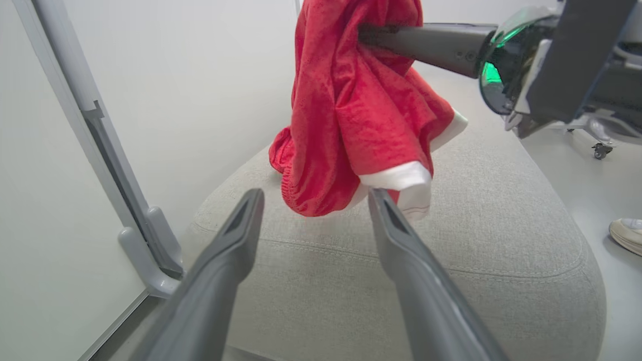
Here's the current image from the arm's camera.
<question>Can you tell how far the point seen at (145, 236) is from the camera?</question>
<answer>25.5in</answer>
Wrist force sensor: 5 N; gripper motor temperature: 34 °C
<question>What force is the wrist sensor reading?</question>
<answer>5 N</answer>
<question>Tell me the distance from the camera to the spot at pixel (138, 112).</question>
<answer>23.7in</answer>
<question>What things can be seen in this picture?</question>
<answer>A red and white garment, dark gripper parts with a green light, a grey fabric-covered surface, white panels, a grey metal frame, a caster wheel and part of a shoe.</answer>
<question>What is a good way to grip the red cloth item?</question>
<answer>Pinch a thick fold of the fabric firmly and lift it slowly so it doesn't slip or snag.</answer>
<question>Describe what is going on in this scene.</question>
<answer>A dark robotic gripper on the right is holding a bunched red garment with white trim above a padded grey surface. Two dark gripper fingers reach in from the bottom of the view. Pale panels stand behind and to the left, and part of a shoe shows at the right edge.</answer>
